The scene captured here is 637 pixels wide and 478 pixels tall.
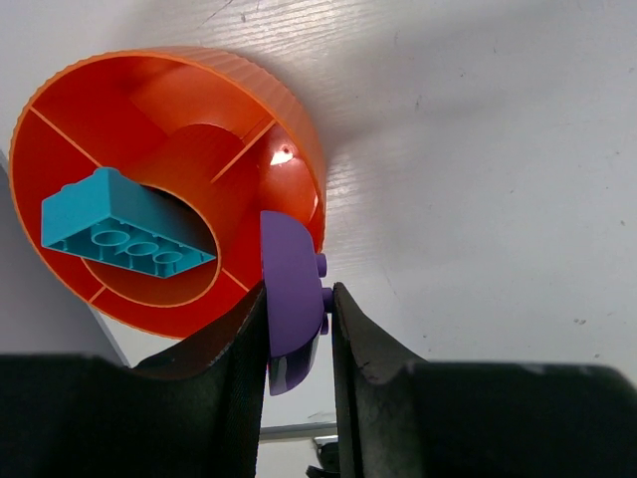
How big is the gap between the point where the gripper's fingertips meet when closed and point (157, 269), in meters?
0.078

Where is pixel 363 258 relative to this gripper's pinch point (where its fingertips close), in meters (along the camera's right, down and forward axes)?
(0.041, -0.005, 0.142)

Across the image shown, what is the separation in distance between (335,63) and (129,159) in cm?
13.0

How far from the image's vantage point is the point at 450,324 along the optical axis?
1.020 ft

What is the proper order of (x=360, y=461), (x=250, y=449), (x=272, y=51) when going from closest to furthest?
1. (x=360, y=461)
2. (x=250, y=449)
3. (x=272, y=51)

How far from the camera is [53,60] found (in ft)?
0.808

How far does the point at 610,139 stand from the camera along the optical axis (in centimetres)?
23.7

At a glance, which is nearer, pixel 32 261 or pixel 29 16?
pixel 29 16

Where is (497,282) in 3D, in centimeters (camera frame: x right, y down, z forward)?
(13.5, 3.0, 29.0)

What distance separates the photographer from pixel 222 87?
21.5 cm

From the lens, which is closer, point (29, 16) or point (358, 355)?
point (358, 355)

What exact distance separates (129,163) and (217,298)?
91mm

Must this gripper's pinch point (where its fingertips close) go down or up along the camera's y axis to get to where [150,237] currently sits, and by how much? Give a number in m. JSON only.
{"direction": "up", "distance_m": 0.019}

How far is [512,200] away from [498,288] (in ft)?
0.231

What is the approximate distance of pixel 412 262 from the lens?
289 mm

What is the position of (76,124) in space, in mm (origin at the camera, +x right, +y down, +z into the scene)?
(-108, -52, 173)

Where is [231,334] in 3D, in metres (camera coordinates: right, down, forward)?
(-0.020, 0.022, 0.092)

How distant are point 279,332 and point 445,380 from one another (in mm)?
98

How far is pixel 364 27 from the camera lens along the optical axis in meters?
0.222

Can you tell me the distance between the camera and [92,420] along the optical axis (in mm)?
37

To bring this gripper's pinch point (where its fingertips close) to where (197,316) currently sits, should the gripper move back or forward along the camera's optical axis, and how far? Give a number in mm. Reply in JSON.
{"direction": "forward", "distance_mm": 81}

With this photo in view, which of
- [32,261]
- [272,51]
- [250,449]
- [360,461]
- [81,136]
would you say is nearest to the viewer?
[360,461]

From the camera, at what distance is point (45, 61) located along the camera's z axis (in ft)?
0.810

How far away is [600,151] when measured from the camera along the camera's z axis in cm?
24.1

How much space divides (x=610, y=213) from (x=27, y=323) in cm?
44.9

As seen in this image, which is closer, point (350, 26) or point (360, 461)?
point (360, 461)
